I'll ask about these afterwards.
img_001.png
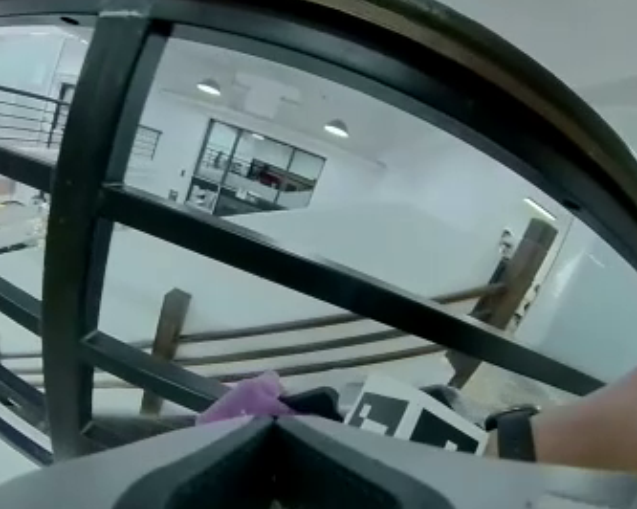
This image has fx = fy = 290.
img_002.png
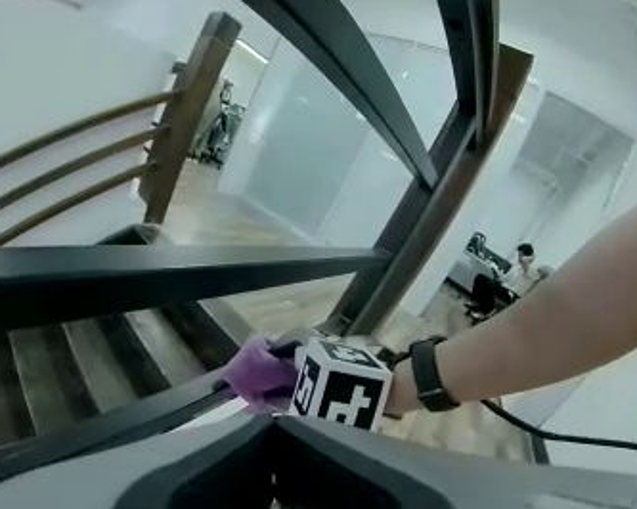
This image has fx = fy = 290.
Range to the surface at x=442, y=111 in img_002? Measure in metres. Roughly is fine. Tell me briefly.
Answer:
Estimated at 2.5 m.
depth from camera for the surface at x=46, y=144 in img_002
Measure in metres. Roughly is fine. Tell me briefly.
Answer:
Somewhere near 0.9 m.
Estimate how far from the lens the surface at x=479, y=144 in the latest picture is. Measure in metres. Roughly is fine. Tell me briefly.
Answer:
The depth is 0.7 m.
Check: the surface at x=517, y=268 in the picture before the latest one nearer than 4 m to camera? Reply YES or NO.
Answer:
YES
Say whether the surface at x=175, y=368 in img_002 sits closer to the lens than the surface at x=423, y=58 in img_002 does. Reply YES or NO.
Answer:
YES
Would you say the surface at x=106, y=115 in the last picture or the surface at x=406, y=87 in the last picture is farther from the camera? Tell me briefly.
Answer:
The surface at x=406, y=87 in the last picture is deeper.
